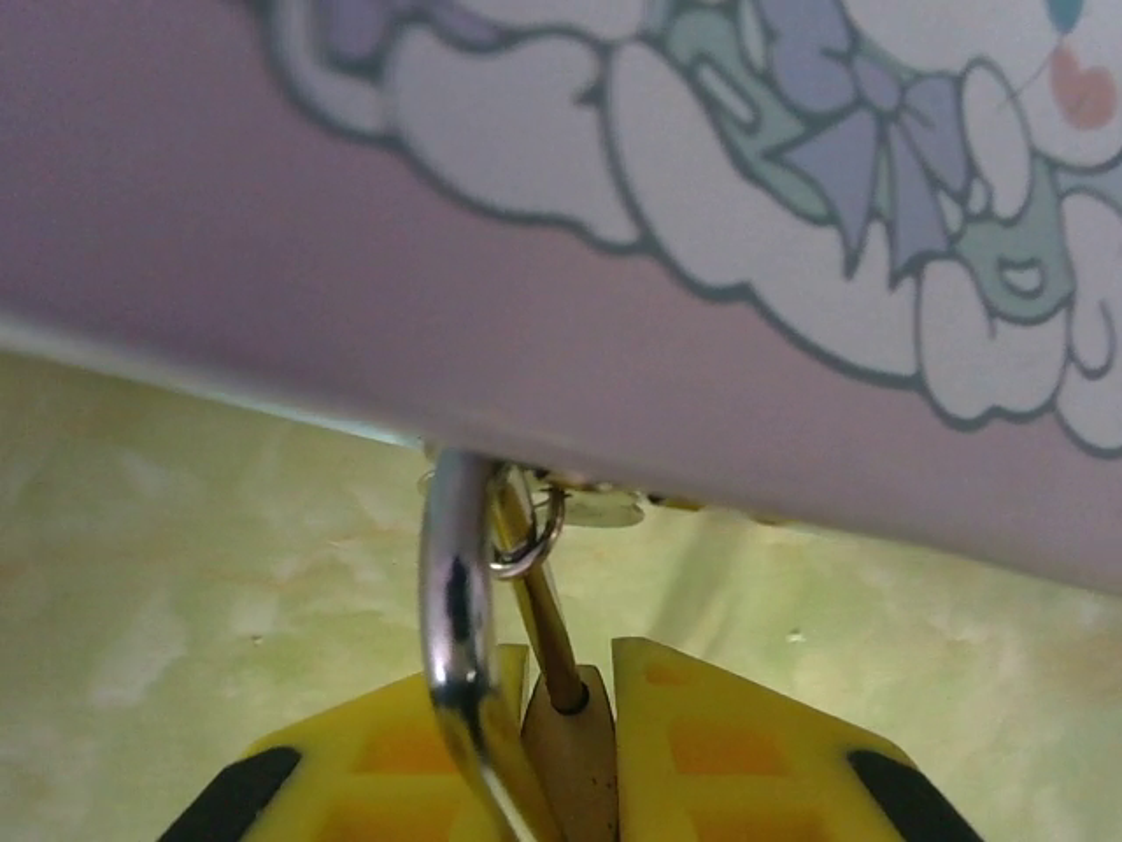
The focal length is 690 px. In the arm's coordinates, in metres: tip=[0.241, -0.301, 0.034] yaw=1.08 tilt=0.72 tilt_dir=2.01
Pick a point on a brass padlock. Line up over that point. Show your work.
Brass padlock: pixel (572, 751)
Where the gripper would land: (508, 604)
Error right in the picture ≈ -0.009 m, ignoring height (the point only appears right of the landing spot because of the viewpoint)
Error up in the picture ≈ -0.006 m
Picture right, in the arm's axes = (cos(yaw), sin(yaw)) = (cos(1.08), sin(1.08)) = (0.471, 0.882)
Picture up, in the arm's axes = (-sin(yaw), cos(yaw)) = (-0.882, 0.471)
Move = error right × picture right + error up × picture up = -0.009 × (0.471, 0.882) + (-0.006) × (-0.882, 0.471) = (0.001, -0.011) m
Target = tip + move = (0.241, -0.301) + (0.001, -0.011) = (0.242, -0.312) m
Length of the move = √(0.001² + (-0.011)²) = 0.011 m
Lined up before the move (within 0.02 m)? 0.011 < 0.02, so yes
